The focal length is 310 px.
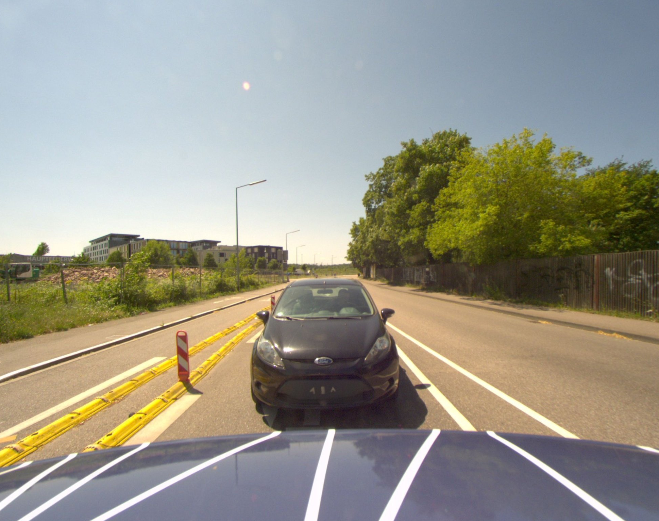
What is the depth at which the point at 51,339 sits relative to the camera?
26.2 feet

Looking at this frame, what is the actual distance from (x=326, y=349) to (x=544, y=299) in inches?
532

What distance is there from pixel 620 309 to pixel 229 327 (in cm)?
1264

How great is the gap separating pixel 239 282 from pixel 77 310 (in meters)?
13.1

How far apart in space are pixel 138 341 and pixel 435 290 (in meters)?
19.7

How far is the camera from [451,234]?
14925 mm

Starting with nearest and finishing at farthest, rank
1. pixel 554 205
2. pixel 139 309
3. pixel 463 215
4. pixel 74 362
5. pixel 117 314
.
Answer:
pixel 74 362, pixel 117 314, pixel 139 309, pixel 554 205, pixel 463 215

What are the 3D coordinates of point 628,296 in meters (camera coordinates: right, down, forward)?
(9.46, 1.15, 9.66)

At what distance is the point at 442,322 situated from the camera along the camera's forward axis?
10.2 m

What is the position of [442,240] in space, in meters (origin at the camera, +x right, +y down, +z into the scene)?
(6.15, -1.05, 16.86)

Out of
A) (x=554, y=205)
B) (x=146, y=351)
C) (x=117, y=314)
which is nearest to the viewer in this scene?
(x=146, y=351)

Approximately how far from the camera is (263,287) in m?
32.1

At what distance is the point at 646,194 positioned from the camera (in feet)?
153

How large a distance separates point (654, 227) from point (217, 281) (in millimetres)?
58794

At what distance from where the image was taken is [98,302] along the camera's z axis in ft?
38.5

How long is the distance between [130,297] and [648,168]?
69.4 metres

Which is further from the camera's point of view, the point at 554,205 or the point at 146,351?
the point at 554,205

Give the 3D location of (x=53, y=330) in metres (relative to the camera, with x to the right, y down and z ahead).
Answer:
(-7.45, 1.88, 8.34)

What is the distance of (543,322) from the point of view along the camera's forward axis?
989 cm

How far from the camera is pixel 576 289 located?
38.1ft

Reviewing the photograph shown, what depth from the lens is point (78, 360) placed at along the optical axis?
19.8ft

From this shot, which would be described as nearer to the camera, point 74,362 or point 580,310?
point 74,362

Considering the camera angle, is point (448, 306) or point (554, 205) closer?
point (554, 205)
